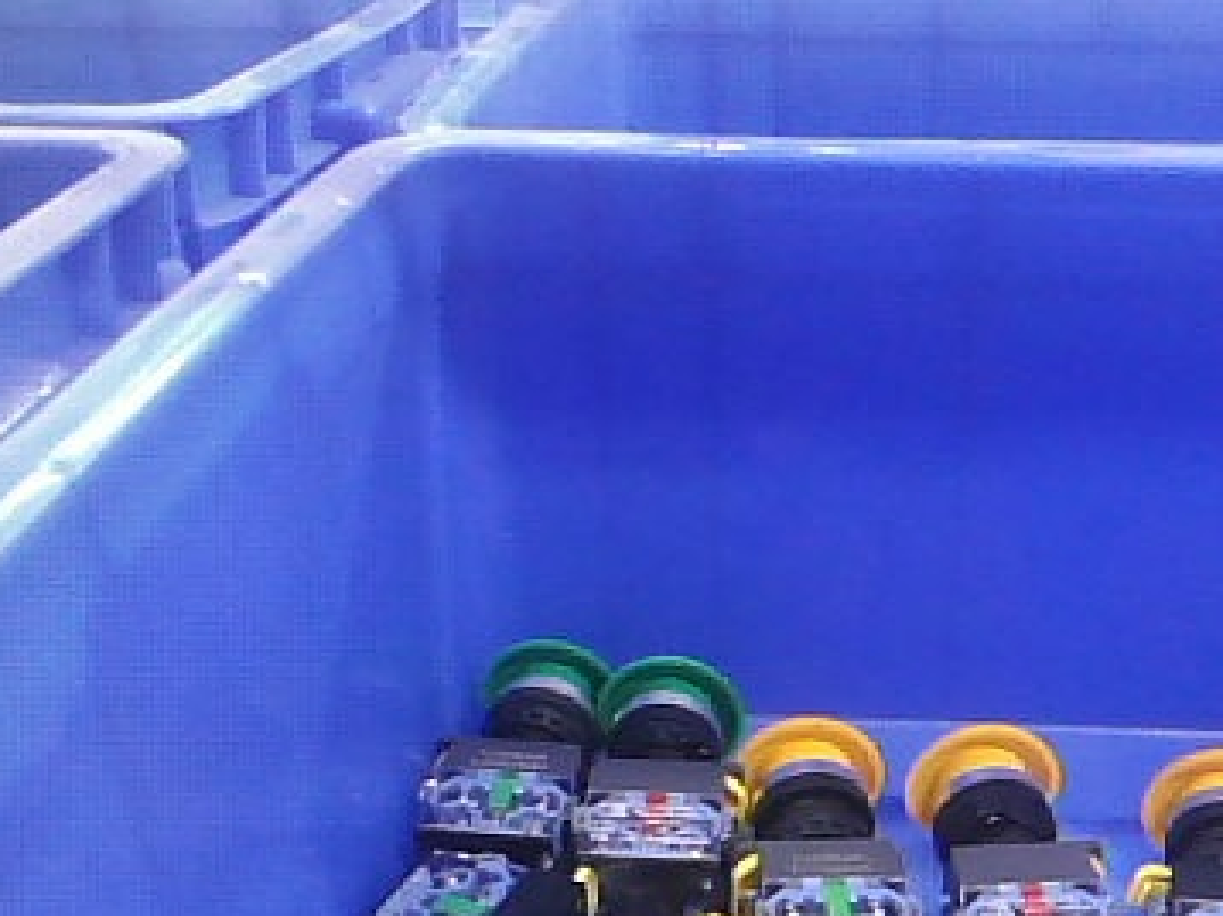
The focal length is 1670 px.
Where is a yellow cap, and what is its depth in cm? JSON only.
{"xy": [992, 746], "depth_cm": 41.3}
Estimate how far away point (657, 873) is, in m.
0.378
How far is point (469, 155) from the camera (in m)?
0.399
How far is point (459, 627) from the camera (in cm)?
43.1
